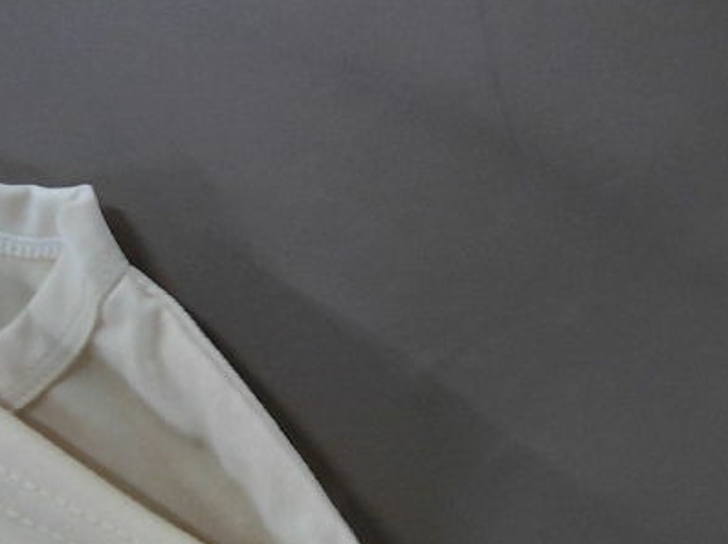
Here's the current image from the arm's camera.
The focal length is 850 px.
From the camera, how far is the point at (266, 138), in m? 0.185 m
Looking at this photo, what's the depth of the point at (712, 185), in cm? 17.2 cm
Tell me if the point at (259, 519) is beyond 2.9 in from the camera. yes
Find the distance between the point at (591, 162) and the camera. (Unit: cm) 17.5 cm
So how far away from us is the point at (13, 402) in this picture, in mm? 192 mm
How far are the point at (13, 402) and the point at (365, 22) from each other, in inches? 4.6 in
